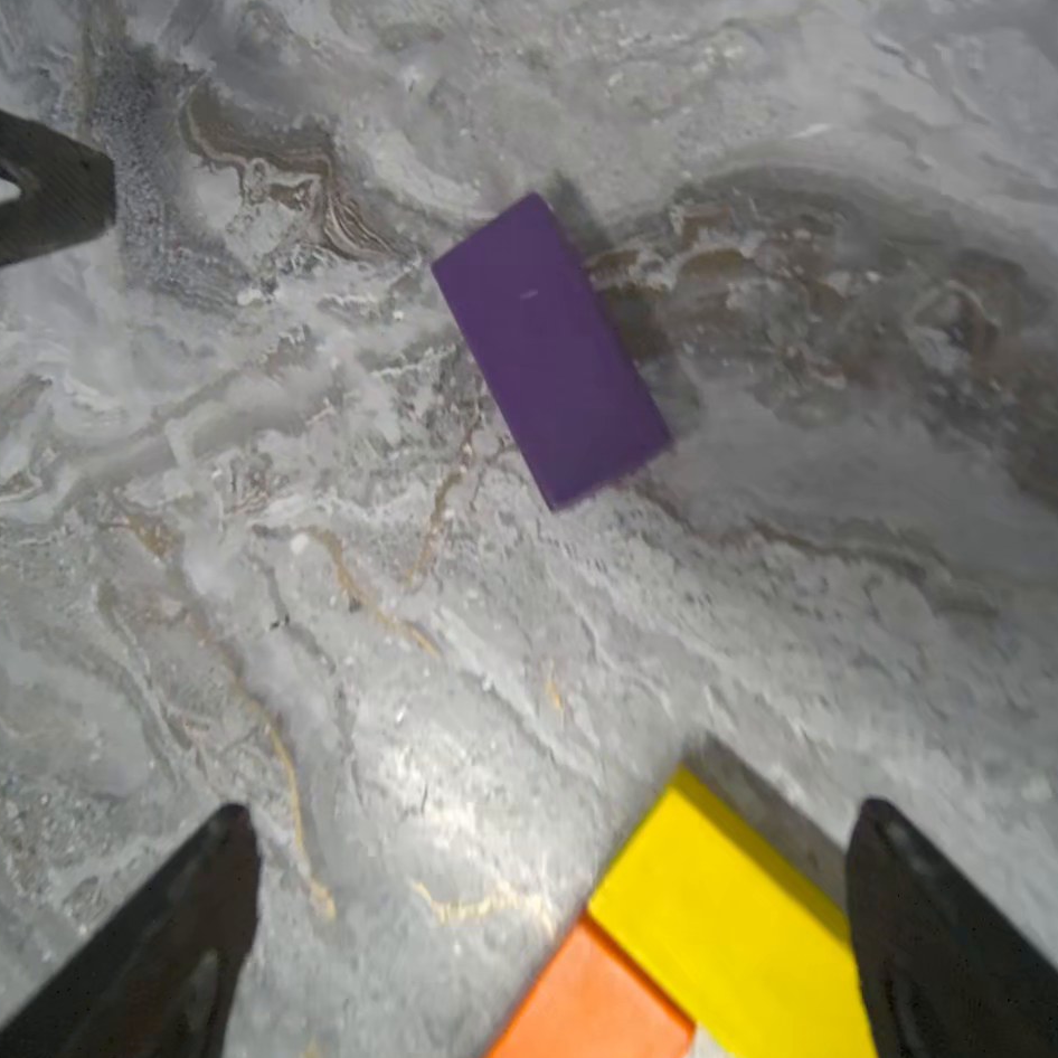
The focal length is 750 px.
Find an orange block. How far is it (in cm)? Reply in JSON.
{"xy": [595, 1038], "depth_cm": 15.0}
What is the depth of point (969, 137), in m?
0.158
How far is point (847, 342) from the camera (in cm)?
16.0
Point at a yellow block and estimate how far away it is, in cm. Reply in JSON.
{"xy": [707, 907], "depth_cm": 14.3}
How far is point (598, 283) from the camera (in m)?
0.175
